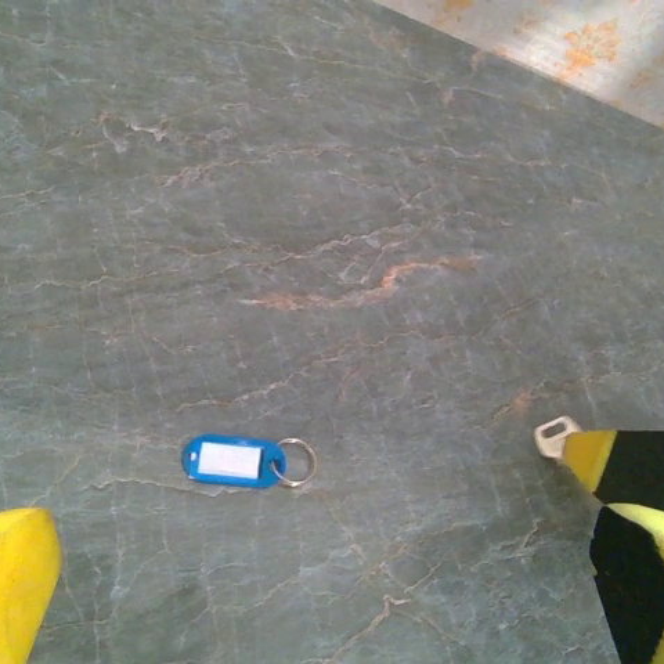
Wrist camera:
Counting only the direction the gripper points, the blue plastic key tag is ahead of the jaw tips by 13.1 cm.
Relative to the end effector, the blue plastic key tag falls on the left.
